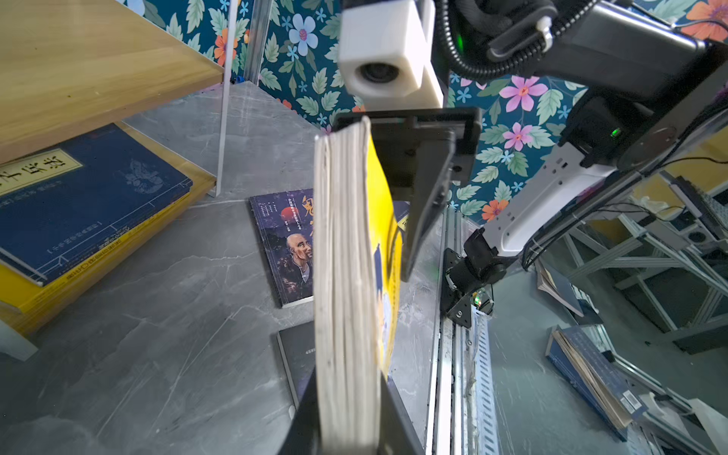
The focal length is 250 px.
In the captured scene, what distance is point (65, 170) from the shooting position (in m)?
0.290

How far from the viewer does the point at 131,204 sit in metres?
0.310

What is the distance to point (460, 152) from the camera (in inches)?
7.33

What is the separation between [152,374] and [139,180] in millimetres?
224

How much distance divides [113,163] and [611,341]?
3.894ft

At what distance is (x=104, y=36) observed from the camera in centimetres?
25.5

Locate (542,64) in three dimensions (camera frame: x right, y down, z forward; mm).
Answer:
(163, -131, 213)

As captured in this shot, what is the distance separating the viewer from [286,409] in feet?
1.026

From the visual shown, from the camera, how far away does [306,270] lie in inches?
16.79

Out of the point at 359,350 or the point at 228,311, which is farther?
the point at 228,311

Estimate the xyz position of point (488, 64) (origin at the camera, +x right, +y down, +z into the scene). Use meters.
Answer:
(0.107, -0.119, 0.194)

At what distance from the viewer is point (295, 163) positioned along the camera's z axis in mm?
617

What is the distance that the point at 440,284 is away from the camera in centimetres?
57.4

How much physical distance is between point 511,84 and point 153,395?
33.63 inches

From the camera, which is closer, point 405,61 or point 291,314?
point 405,61

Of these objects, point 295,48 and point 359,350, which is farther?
point 295,48

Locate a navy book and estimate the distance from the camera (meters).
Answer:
(90, 198), 0.289 meters
